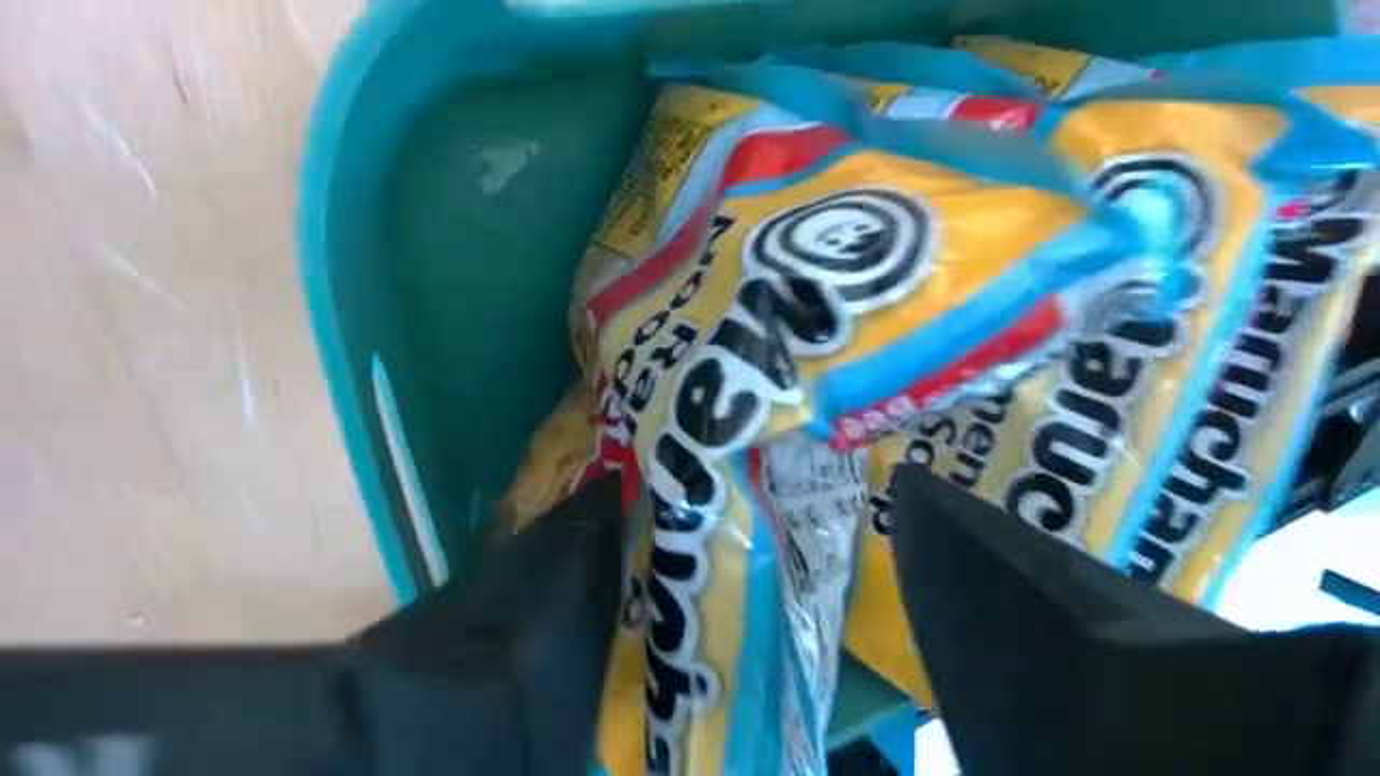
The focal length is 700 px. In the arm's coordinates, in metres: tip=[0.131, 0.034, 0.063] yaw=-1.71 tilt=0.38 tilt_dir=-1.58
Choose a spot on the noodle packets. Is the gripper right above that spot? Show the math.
Noodle packets: at (906, 324)
Going straight down, the gripper lands at: (613, 368)
Offset right in the picture ~ 0.011 m
Offset up in the picture ~ 0.032 m
Picture right, in the arm's axes = (cos(yaw), sin(yaw)) = (cos(-1.71), sin(-1.71)) = (-0.139, -0.990)
Picture up, in the arm's axes = (-sin(yaw), cos(yaw)) = (0.990, -0.139)
Move = offset right * picture right + offset up * picture up = 0.011 * (-0.139, -0.990) + 0.032 * (0.990, -0.139) = (0.030, -0.015) m
New position = tip + move = (0.131, 0.034) + (0.030, -0.015) = (0.161, 0.019) m
Length of the move = sqrt(0.030**2 + (-0.015)**2) = 0.034 m
Lined up (within 0.02 m)? 0.034 >= 0.02, so no
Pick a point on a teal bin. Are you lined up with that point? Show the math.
Teal bin: at (412, 283)
Going straight down, the gripper lands at: (613, 368)
Offset right in the picture ~ -0.046 m
Offset up in the picture ~ 0.025 m
Picture right, in the arm's axes = (cos(yaw), sin(yaw)) = (cos(-1.71), sin(-1.71)) = (-0.139, -0.990)
Picture up, in the arm's axes = (-sin(yaw), cos(yaw)) = (0.990, -0.139)
Move = offset right * picture right + offset up * picture up = -0.046 * (-0.139, -0.990) + 0.025 * (0.990, -0.139) = (0.031, 0.042) m
New position = tip + move = (0.131, 0.034) + (0.031, 0.042) = (0.162, 0.076) m
Length of the move = sqrt(0.031**2 + 0.042**2) = 0.052 m
Lined up (within 0.02 m)? 0.052 >= 0.02, so no
